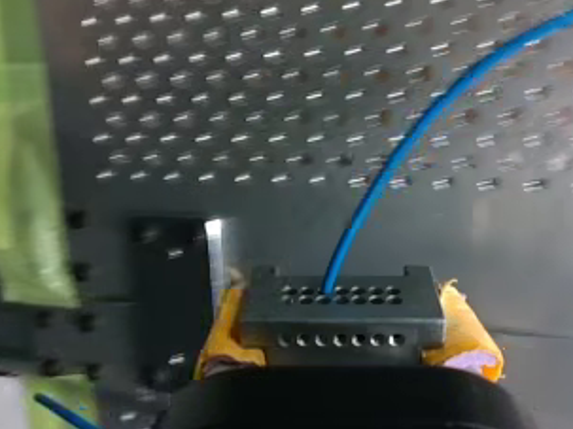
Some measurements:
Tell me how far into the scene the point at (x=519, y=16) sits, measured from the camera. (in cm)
Estimated at 24.0cm.

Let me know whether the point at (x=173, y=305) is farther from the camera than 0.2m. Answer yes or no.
yes

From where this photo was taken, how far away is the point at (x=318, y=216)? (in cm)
The point at (x=318, y=216) sits about 28.1cm away.

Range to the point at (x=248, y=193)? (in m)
That's 0.290m.

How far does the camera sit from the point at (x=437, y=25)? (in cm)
That's 25.2cm.

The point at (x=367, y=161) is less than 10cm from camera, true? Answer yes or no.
no

